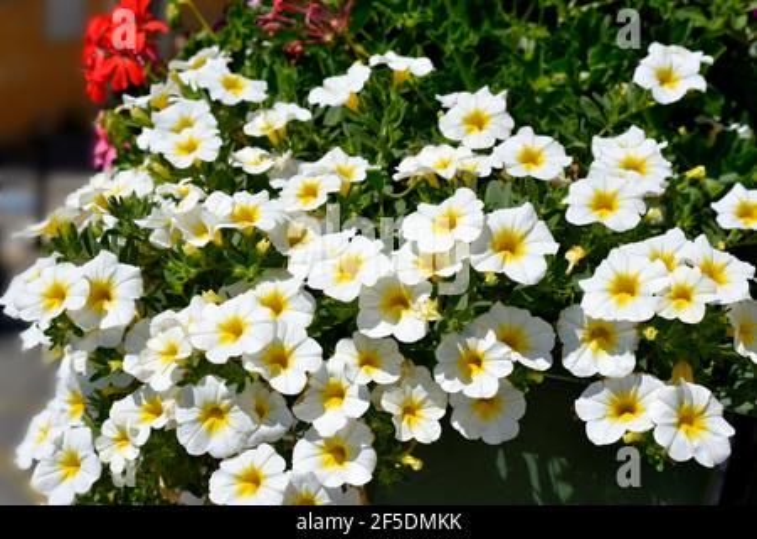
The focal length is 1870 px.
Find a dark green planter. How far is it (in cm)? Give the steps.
Position in the image: (544, 465)
Edge pixels: (369, 489), (719, 472)
Apparent span = sqrt((719 - 369)**2 + (489 - 472)**2) = 350 px
True span ~ 13.4 cm
Depth = focal length * true span / apparent span = 1870 * 13.4 / 350 = 71.6 cm
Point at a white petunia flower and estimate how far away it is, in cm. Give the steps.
Position in the image: (623, 288)
Edge pixels: (581, 302), (667, 273)
Apparent span = sqrt((667 - 581)**2 + (302 - 273)**2) = 91 px
True span ~ 3.2 cm
Depth = focal length * true span / apparent span = 1870 * 3.2 / 91 = 65.8 cm
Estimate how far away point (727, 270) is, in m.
0.674
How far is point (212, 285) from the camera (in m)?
0.713
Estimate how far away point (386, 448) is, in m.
0.681
